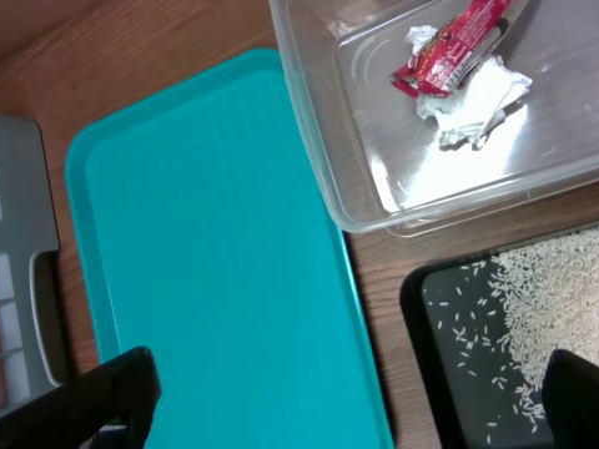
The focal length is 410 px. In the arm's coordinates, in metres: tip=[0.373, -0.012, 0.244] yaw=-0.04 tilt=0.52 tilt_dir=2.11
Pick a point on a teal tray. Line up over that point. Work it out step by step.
Teal tray: at (217, 273)
Going straight down, the gripper lands at: (439, 267)
Gap right in the image ≈ -0.217 m
Gap up in the image ≈ -0.017 m
Image right, in the arm's axes = (cos(yaw), sin(yaw)) = (cos(-0.04), sin(-0.04)) = (0.999, -0.040)
Image up, in the arm's axes = (-sin(yaw), cos(yaw)) = (0.040, 0.999)
Move = gap right × image right + gap up × image up = -0.217 × (0.999, -0.040) + (-0.017) × (0.040, 0.999) = (-0.217, -0.008) m
Goal = tip + move = (0.373, -0.012) + (-0.217, -0.008) = (0.156, -0.020) m
Distance to move = √((-0.217)² + (-0.008)²) = 0.217 m
Lined up before the move (within 0.02 m)? 0.217 ≥ 0.02, so no
